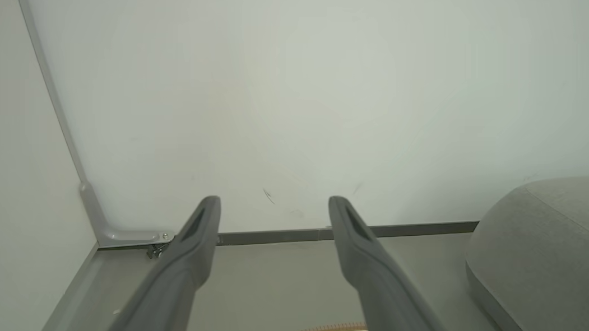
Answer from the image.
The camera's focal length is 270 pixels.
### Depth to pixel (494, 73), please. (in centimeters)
approx. 72.1 centimeters

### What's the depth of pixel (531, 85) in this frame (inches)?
approx. 29.4 inches

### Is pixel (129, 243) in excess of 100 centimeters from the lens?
no

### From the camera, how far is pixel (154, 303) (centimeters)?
approx. 5.7 centimeters

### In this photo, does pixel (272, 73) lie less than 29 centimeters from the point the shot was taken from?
no

